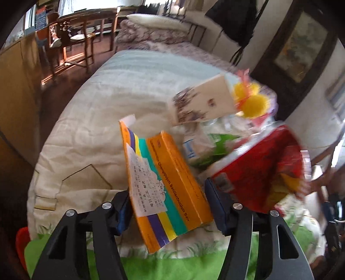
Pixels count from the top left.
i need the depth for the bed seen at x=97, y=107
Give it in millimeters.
~157 millimeters
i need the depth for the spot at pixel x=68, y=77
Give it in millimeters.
~940 millimeters
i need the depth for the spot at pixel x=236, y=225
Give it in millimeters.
~57 millimeters
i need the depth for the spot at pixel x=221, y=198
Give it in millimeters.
~83 millimeters
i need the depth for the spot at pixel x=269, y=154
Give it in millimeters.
~95 millimeters
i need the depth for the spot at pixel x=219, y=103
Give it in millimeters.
~127 millimeters
